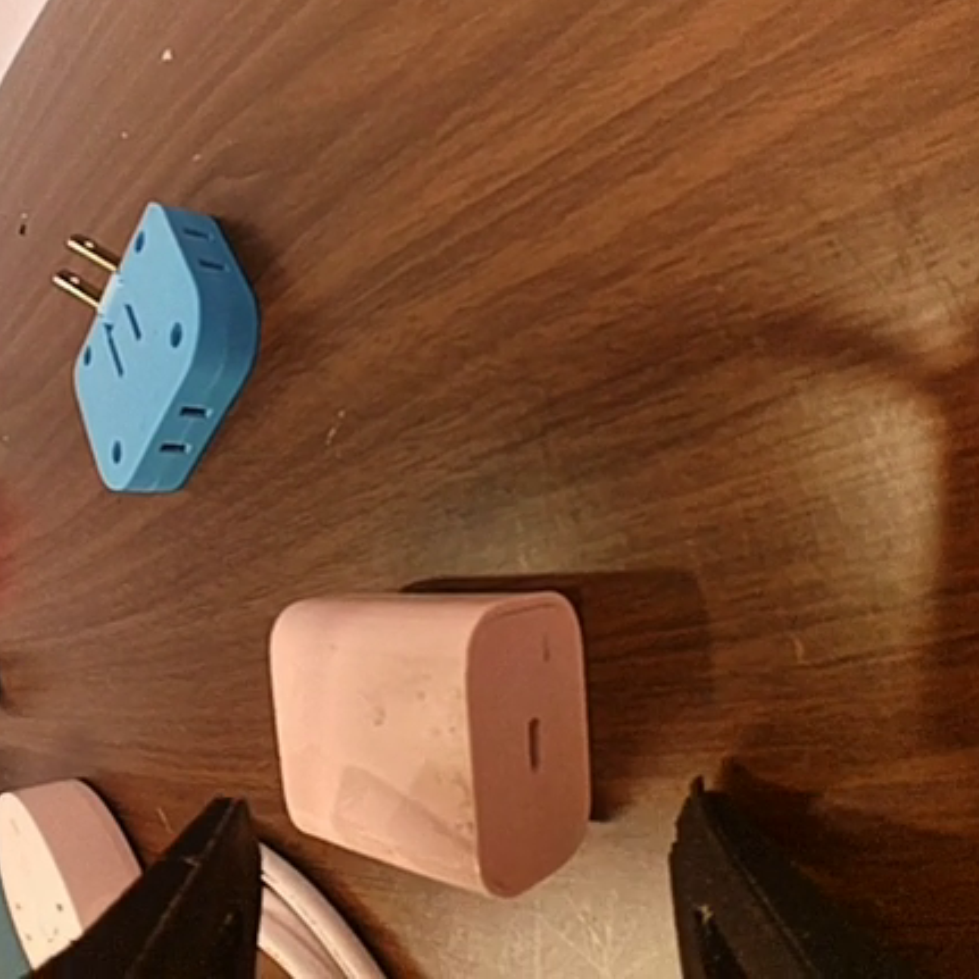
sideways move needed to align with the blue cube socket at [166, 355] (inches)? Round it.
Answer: 3 inches left, approximately.
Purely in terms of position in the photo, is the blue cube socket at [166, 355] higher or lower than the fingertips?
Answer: The blue cube socket at [166, 355] is higher in the photo.
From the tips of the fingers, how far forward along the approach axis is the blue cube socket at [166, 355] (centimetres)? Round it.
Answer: Approximately 10 centimetres.
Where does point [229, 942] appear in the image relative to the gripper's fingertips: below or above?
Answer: In the image, point [229, 942] is below the gripper's fingertips.
